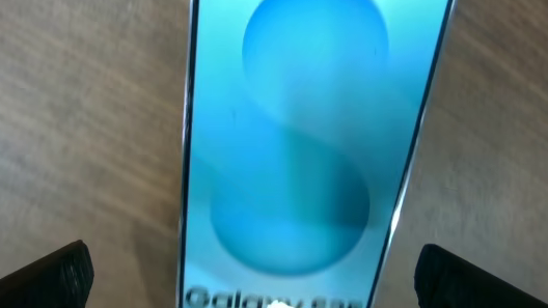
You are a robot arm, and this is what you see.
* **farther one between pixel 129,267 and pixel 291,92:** Pixel 129,267
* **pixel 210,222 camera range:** 11.1 centimetres
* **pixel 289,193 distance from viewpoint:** 10.8 centimetres
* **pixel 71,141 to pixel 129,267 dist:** 5.0 centimetres
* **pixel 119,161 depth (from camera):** 10.9 centimetres
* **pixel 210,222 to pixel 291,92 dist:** 5.0 centimetres
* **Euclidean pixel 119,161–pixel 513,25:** 13.1 centimetres
